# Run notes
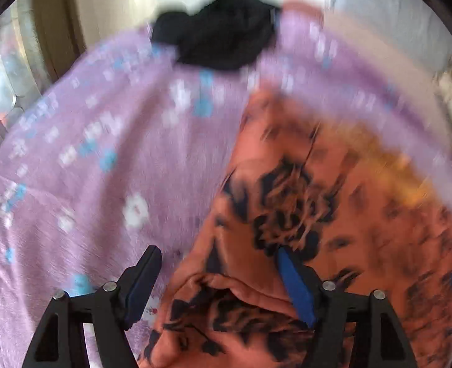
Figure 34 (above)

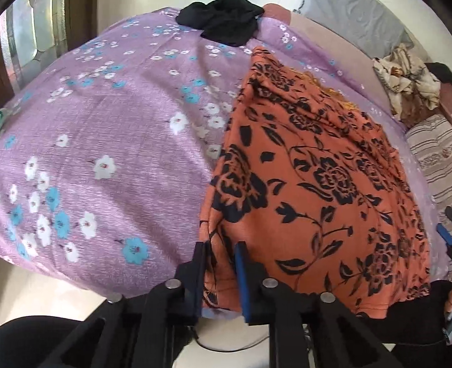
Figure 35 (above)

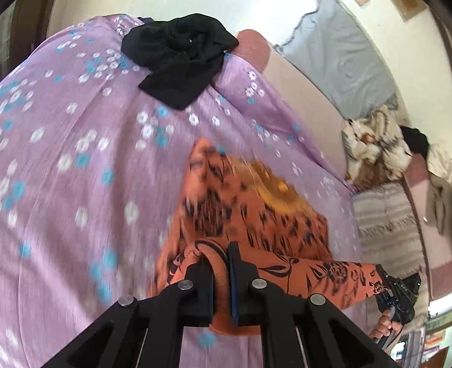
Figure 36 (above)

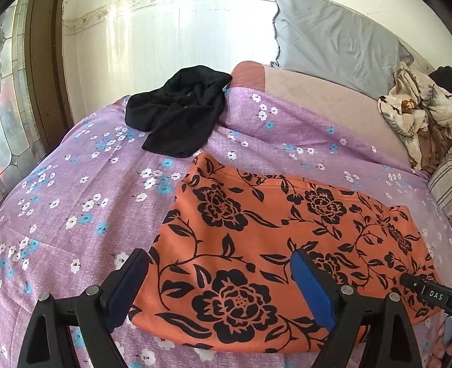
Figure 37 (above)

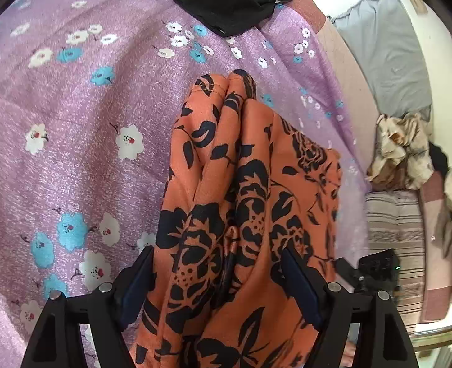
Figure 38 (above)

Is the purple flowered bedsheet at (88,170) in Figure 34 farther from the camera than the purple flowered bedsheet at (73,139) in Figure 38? yes
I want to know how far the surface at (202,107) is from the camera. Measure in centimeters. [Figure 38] 13.0 cm
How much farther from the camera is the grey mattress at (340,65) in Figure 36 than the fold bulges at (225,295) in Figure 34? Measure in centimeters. 44.3 cm
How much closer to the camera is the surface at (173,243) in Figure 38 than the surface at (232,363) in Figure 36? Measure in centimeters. 9.2 cm
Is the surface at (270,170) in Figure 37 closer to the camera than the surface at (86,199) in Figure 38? no
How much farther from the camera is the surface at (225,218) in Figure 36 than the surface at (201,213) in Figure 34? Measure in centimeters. 15.6 cm
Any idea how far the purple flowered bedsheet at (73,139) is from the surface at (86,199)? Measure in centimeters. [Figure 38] 4.1 cm
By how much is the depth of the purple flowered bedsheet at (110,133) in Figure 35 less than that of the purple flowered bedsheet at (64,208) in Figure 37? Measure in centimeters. 8.0 cm
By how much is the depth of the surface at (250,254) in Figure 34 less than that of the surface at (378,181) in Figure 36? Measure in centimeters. 63.0 cm
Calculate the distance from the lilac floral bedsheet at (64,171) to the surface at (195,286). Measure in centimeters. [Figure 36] 25.0 cm
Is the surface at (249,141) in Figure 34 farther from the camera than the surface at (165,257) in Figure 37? no
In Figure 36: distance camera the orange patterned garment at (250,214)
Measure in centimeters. 33.4 cm
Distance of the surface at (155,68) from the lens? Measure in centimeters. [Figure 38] 14.7 cm
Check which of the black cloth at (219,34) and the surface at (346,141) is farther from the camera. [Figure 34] the black cloth at (219,34)
